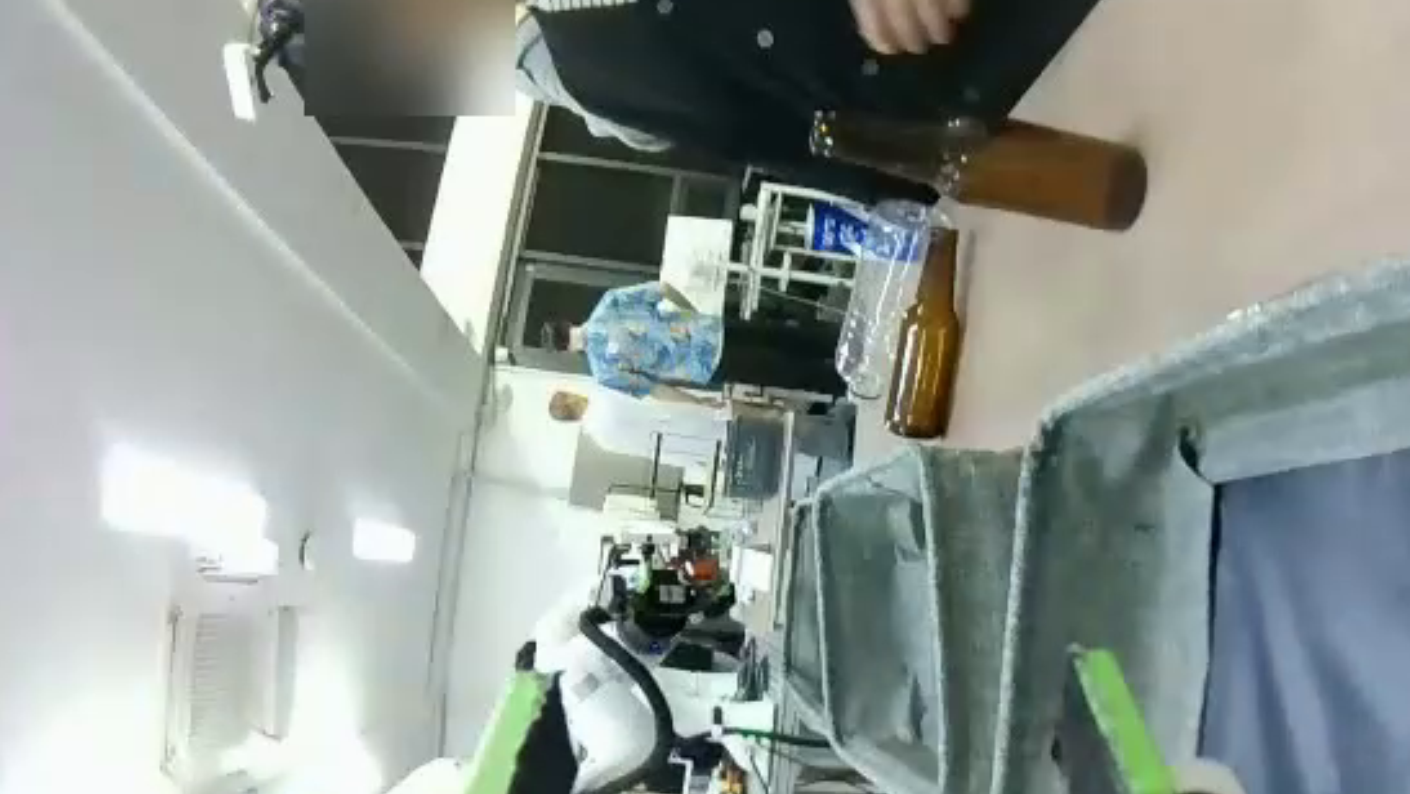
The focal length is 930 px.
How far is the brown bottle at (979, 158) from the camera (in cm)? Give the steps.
True size ≈ 4.2 cm
Endpoints: (971, 202), (985, 128)
Size in pixels = √((985 − 971)² + (202 − 128)²) = 75 px
Depth = focal length × true size ÷ size in pixels = 930 × 4.2 ÷ 75 = 52.1 cm
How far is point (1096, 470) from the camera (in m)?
0.42
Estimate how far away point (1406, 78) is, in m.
0.29
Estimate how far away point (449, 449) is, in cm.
530.0
